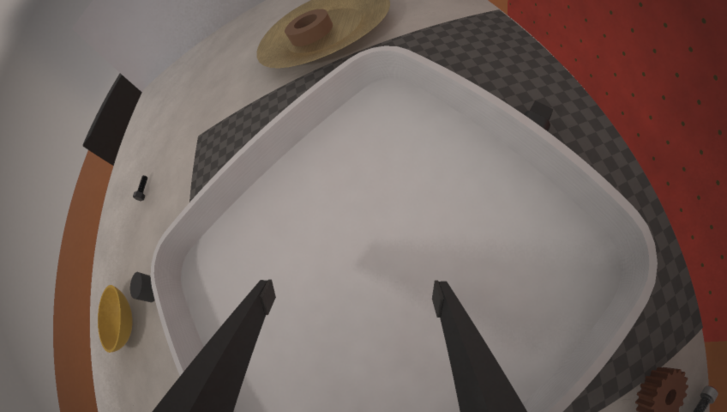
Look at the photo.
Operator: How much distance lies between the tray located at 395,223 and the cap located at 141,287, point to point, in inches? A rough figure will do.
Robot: 10
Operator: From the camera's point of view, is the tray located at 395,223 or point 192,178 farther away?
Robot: point 192,178
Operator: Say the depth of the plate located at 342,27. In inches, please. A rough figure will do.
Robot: 11
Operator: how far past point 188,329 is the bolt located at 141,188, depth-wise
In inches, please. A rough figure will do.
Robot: 4
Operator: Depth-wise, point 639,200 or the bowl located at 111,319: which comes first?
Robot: point 639,200
